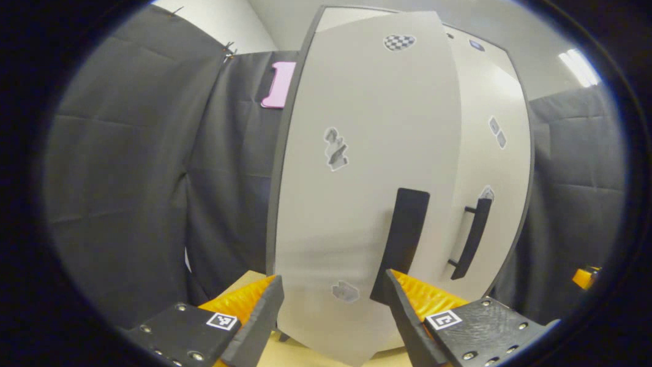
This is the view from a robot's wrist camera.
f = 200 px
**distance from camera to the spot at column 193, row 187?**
58.3 centimetres.

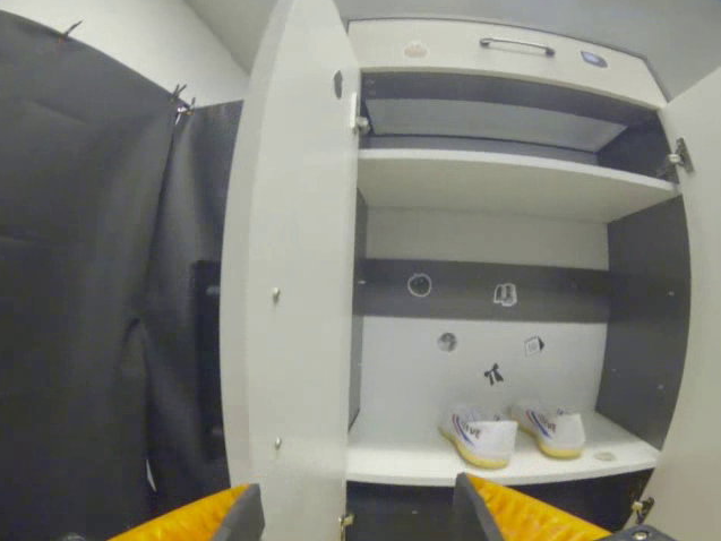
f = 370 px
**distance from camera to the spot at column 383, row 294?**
69.7 centimetres.

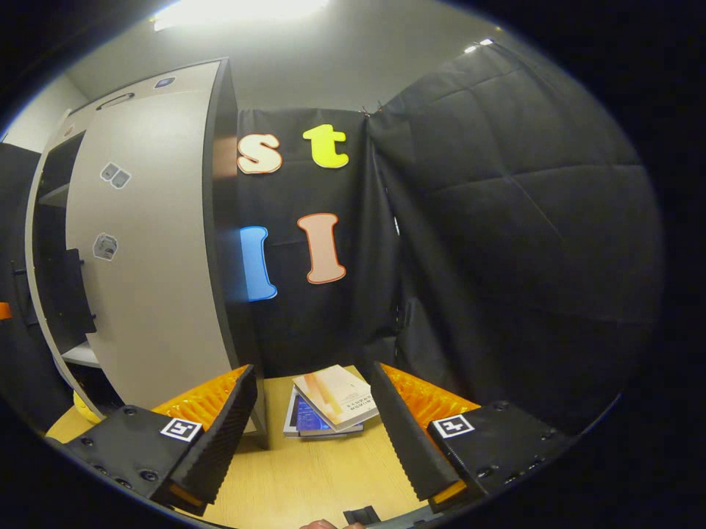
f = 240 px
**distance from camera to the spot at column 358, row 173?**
99.3 centimetres.

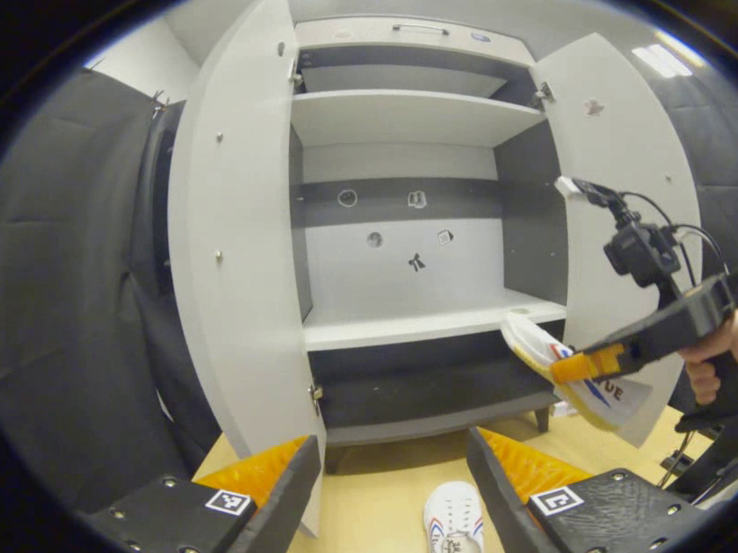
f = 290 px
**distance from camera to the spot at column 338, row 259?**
65.2 centimetres.

